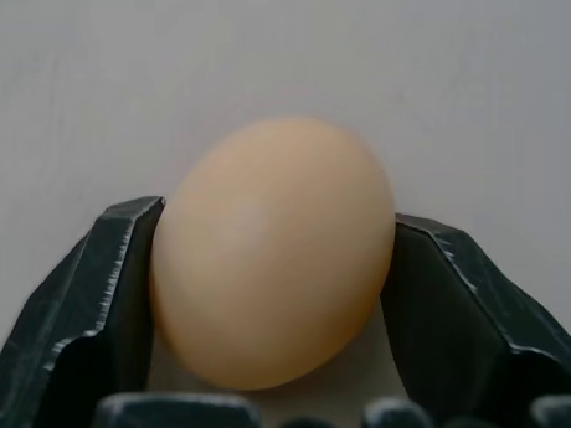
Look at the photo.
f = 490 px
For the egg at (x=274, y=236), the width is 0.041 m.
